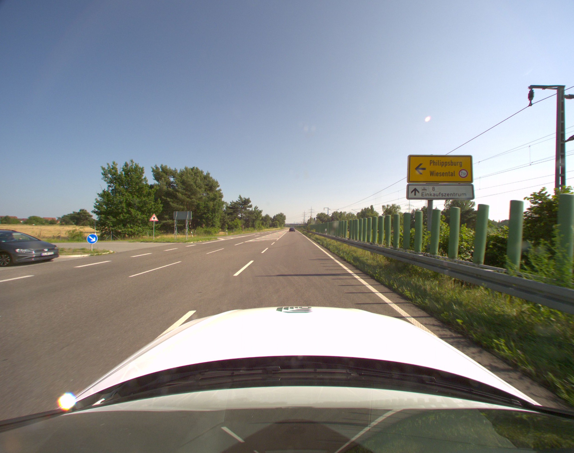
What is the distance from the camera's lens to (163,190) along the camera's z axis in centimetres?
4180

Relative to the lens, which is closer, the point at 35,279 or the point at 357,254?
the point at 35,279

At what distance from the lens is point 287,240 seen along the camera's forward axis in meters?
23.9

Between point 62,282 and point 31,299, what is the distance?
1840 mm

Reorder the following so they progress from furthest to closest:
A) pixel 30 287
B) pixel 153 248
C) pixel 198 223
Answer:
1. pixel 198 223
2. pixel 153 248
3. pixel 30 287

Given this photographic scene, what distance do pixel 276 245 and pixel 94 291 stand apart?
12733mm

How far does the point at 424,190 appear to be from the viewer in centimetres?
710

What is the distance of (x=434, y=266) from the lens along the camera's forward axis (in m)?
5.04

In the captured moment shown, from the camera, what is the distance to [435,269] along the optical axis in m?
5.00

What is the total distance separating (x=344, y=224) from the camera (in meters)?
15.2

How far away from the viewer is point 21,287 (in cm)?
587

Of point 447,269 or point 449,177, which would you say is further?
point 449,177

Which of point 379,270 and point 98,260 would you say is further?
point 98,260

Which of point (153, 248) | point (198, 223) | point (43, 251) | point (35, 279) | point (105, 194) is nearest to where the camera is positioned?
point (35, 279)

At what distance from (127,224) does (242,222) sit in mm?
36081

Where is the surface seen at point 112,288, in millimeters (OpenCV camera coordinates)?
(-4689, 1632, 5646)

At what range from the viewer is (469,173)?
269 inches

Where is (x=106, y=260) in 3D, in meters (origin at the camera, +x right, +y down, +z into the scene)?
(-9.51, 1.76, 11.05)

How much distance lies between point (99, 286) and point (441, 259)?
9164 millimetres

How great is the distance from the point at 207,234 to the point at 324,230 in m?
25.8

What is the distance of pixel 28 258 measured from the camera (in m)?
9.53

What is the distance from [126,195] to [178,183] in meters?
13.0

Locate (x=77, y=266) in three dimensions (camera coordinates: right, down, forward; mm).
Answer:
(-9028, 1746, 9097)
